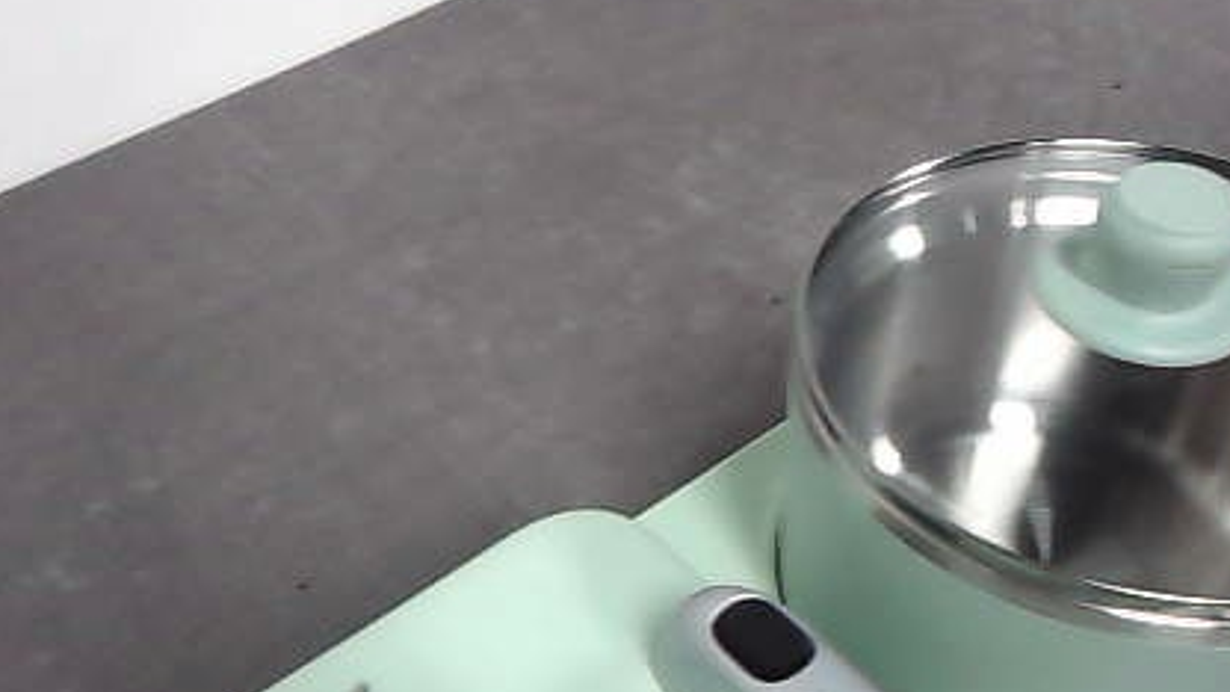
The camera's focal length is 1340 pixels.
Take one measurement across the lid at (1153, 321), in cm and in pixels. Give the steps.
True span ≈ 10.5 cm
Endpoints: (1101, 613), (1184, 156)
Apparent span = sqrt((1184 - 1101)^2 + (613 - 156)^2) = 464 px
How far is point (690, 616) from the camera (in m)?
0.302
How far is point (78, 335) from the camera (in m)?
0.562
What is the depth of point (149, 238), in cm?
60.3
